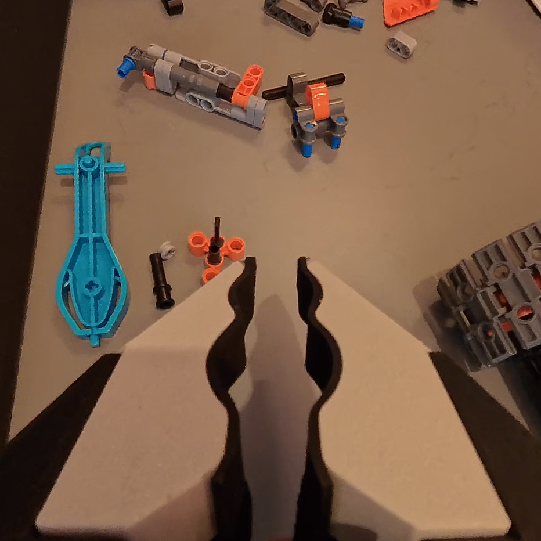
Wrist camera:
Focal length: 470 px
Q1. I wonder if the orange hub near (215, 250) is further away from the camera than the spot at pixel (353, 514).
A1. yes

Q2. I wonder if the spot at pixel (488, 114) is further away from the camera than the spot at pixel (346, 239).
A2. yes

Q3. I wonder if the spot at pixel (94, 493) is further away from the camera than the black pin near (161, 280).
A3. no

Q4. I wonder if the spot at pixel (154, 363) is further away from the camera than the spot at pixel (171, 206).
A4. no

Q5. Give me the direct distance from the orange hub near (215, 250) to the spot at pixel (353, 514).
A5. 5.3 inches

Q6. does the spot at pixel (364, 425) exceed 2 inches in distance from the camera
A6. yes

